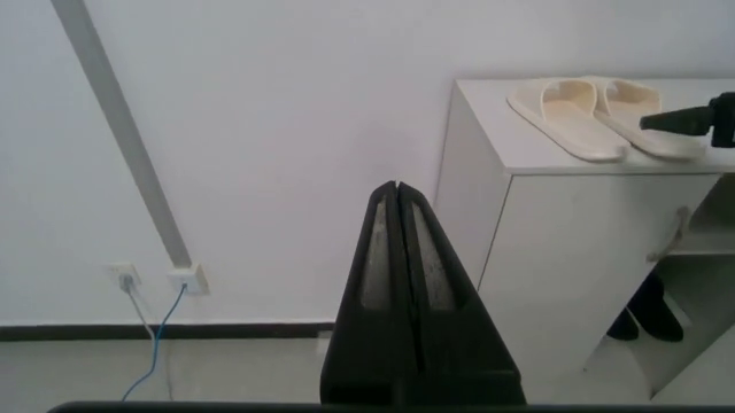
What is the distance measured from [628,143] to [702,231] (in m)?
0.32

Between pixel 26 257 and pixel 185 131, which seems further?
pixel 26 257

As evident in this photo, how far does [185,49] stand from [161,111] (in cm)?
11.3

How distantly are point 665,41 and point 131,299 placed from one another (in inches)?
44.81

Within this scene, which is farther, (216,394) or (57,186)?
(216,394)

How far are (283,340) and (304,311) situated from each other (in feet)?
0.42

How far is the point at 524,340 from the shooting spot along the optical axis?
57.1 cm

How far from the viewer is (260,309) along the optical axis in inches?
36.38

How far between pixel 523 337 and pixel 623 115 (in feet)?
1.10

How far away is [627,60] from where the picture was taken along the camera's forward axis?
0.56 metres

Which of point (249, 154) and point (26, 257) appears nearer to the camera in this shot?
point (249, 154)

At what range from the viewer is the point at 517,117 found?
45.4 centimetres

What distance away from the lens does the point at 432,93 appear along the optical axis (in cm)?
58.2

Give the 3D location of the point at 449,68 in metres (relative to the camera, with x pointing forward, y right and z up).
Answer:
(0.559, 0.125, 0.215)

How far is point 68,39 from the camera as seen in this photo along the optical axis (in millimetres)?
520

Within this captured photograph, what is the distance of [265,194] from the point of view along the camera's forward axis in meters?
0.70

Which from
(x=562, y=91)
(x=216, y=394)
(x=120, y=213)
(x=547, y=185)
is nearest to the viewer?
(x=547, y=185)

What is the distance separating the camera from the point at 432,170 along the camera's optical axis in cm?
67.3

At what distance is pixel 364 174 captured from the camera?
67.5cm

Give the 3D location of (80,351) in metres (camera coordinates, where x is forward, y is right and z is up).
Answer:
(0.968, -0.734, -0.358)

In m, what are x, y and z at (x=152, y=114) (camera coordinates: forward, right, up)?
(0.591, -0.336, 0.155)

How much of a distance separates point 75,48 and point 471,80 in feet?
1.82

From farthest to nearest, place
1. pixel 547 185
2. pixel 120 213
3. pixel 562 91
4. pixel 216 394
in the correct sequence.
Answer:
pixel 216 394
pixel 120 213
pixel 562 91
pixel 547 185
